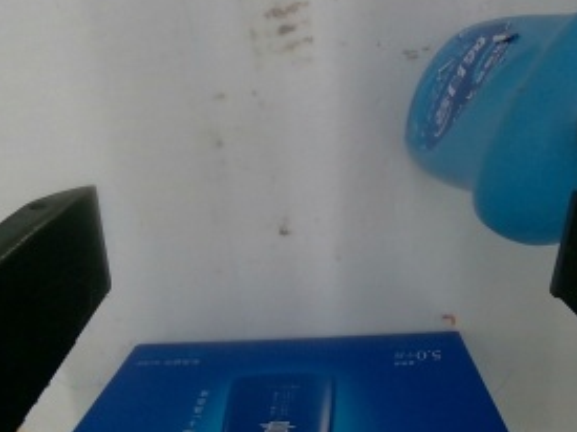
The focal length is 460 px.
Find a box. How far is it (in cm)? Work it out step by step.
Location: (380, 386)
Opposite edges: (110, 384), (483, 384)
Apparent size = 483 - 110 = 373 px
Actual size ~ 24.2 cm
Depth = focal length * actual size / apparent size = 460 * 24.2 / 373 = 29.8 cm
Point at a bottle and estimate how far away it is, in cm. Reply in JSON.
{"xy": [569, 103], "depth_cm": 12.7}
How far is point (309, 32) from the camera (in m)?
0.287
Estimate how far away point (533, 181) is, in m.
0.141
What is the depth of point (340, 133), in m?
0.302
